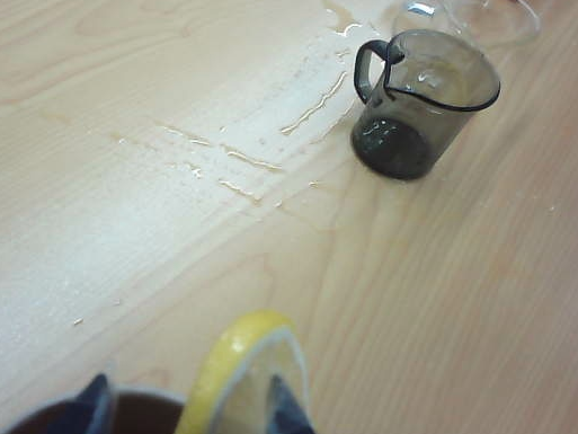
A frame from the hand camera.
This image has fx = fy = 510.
With respect to the gripper tips, the lateral displacement of the lemon slice at (225, 425) is 0.7 cm right.
From the look of it, the lemon slice at (225, 425) is 10.5 cm from the camera.
To aim directly at the lemon slice at (225, 425), the end effector must shift, in its own camera frame, down.
